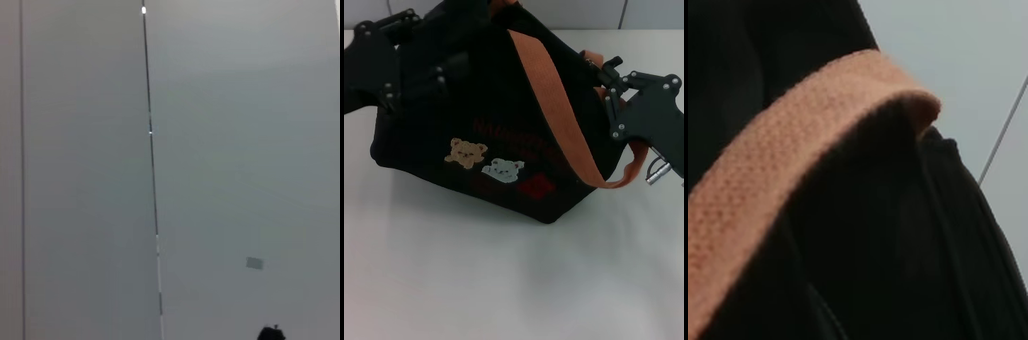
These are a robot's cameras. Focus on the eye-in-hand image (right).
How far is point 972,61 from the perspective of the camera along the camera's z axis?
633 millimetres

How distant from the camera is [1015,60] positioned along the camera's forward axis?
613 mm

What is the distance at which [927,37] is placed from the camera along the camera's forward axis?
2.174ft

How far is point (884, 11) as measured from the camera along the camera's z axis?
0.697m

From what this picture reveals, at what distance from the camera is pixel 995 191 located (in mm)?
577

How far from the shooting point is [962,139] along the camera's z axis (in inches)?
23.92

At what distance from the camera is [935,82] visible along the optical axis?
64.0cm

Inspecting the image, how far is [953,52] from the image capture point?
0.645 meters
